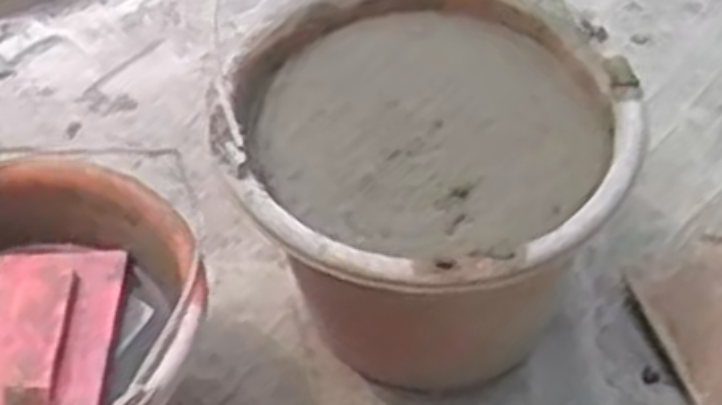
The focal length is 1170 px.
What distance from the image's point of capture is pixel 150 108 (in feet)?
3.358

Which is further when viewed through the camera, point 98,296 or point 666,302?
point 666,302

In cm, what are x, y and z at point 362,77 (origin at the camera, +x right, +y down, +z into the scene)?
(0.1, -8.6, 81.2)

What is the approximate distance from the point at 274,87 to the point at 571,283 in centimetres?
27.2

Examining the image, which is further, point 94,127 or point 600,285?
point 94,127

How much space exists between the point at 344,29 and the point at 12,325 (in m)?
0.304

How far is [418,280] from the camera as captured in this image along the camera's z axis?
65.5 cm

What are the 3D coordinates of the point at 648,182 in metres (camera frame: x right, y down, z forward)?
(0.235, -0.016, 0.959)

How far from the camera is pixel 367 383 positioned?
835 millimetres

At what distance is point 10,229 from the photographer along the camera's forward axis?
79.5cm

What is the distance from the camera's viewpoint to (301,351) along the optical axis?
84.1 cm

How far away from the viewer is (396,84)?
2.632 ft

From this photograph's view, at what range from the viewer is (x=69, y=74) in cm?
106.9

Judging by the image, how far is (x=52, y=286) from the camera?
2.483ft

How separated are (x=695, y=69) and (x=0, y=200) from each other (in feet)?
2.081

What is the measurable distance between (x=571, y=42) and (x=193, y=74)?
394 millimetres

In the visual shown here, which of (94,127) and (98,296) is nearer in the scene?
(98,296)

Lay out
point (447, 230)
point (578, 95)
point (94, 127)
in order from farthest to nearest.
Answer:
point (94, 127) > point (578, 95) > point (447, 230)

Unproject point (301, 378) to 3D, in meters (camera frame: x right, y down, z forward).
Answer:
(-0.042, 0.124, 0.824)

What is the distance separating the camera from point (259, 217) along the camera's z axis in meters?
0.695

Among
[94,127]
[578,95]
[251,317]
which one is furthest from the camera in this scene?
[94,127]

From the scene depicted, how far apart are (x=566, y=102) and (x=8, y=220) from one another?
38.4 cm

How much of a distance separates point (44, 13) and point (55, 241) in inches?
15.65
